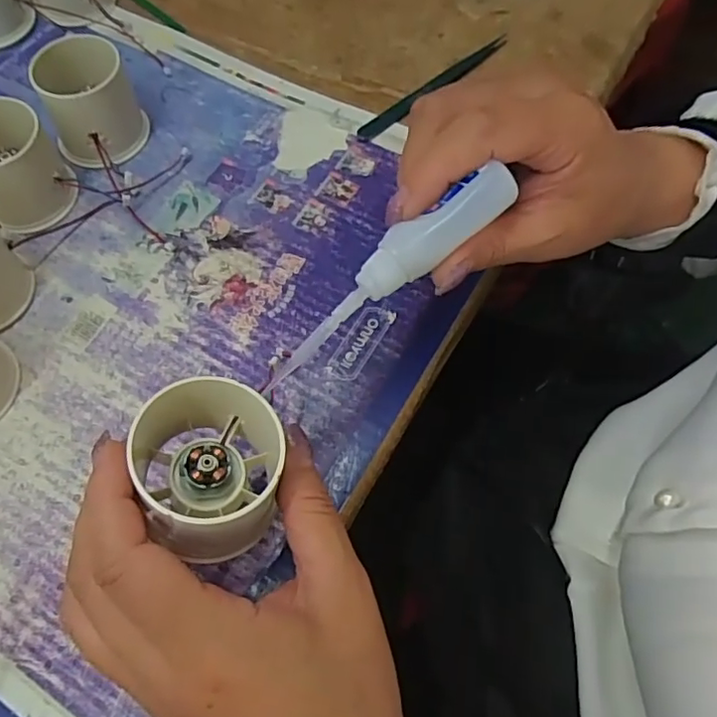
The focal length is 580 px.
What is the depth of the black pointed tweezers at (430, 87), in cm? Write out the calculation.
Opposite edges: (358, 139), (506, 37)
Physical span parallel to the image plane ≈ 11.4 cm
Span in the image = √((506 − 358)² + (139 − 37)²) = 180 px
Depth = focal length × physical span / span in the image = 580 × 11.4 / 180 = 36.7 cm
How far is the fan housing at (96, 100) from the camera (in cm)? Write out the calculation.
Opposite edges: (62, 35), (119, 164)
Physical span parallel to the image plane ≈ 8.3 cm
Span in the image = √((119 − 62)² + (164 − 35)²) = 141 px
Depth = focal length × physical span / span in the image = 580 × 8.3 / 141 = 34.1 cm
